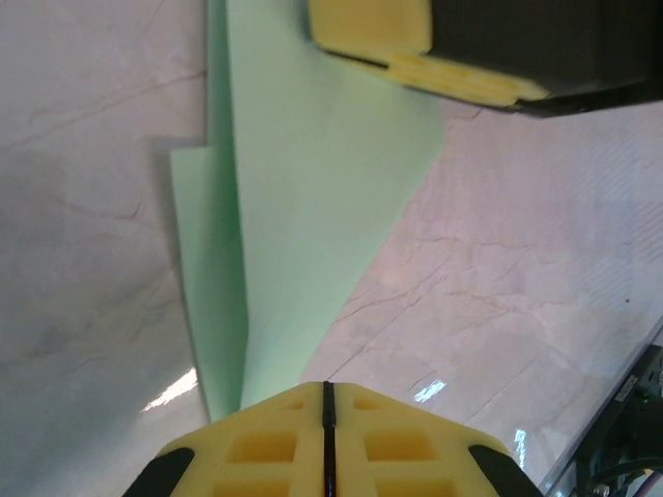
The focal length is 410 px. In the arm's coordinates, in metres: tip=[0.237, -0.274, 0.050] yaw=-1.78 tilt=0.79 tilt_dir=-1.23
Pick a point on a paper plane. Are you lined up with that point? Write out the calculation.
Paper plane: pixel (312, 197)
Spot straight below the gripper: (254, 365)
Offset right in the image ≈ 0.020 m
Offset up in the image ≈ 0.048 m
Image right, in the arm's axes = (cos(yaw), sin(yaw)) = (cos(-1.78), sin(-1.78)) = (-0.208, -0.978)
Image up, in the arm's axes = (-sin(yaw), cos(yaw)) = (0.978, -0.208)
Move = offset right · image right + offset up · image up = 0.020 · (-0.208, -0.978) + 0.048 · (0.978, -0.208) = (0.043, -0.030) m
Target = tip + move = (0.237, -0.274) + (0.043, -0.030) = (0.280, -0.304) m
Length of the move = √(0.043² + (-0.030)²) = 0.052 m
Lined up (within 0.02 m)? 0.052 ≥ 0.02, so no
